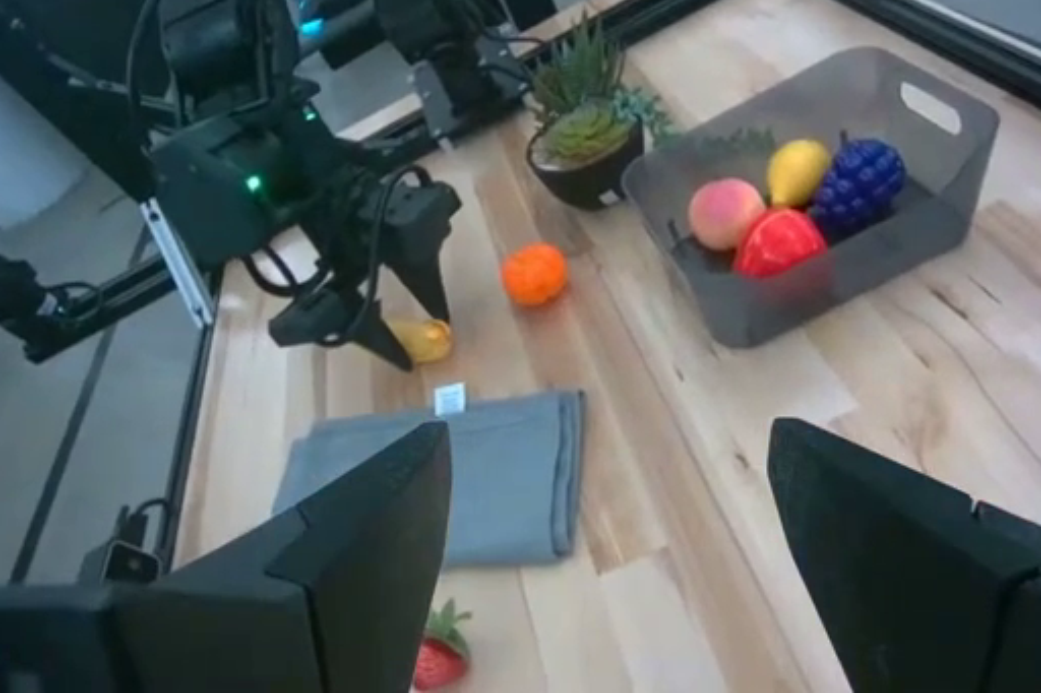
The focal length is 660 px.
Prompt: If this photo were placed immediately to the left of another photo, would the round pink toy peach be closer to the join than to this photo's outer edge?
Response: yes

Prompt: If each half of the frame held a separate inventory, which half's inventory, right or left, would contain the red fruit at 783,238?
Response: right

